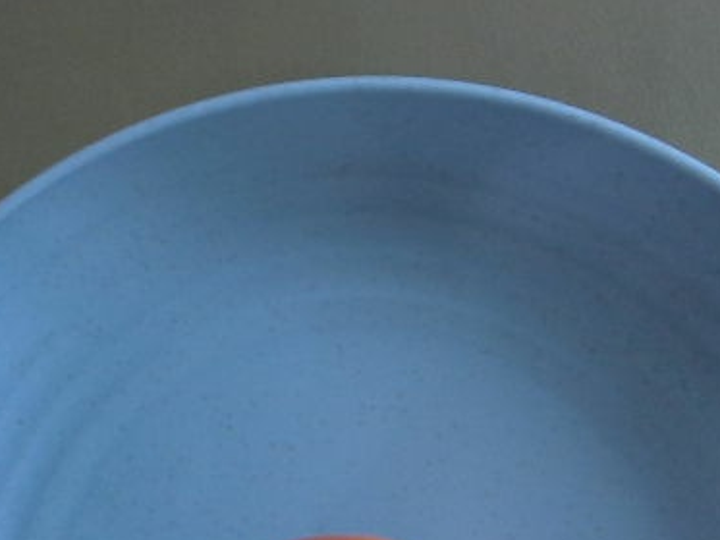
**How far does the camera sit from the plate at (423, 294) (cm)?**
The camera is 18.7 cm from the plate at (423, 294).

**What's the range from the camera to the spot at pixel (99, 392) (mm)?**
About 184 mm from the camera.

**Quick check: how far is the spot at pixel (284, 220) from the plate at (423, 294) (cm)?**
About 3.3 cm.

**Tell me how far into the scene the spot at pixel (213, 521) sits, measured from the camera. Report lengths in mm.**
The depth is 187 mm.

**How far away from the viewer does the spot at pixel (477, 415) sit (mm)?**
Somewhere near 188 mm.

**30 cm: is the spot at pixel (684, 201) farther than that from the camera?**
no

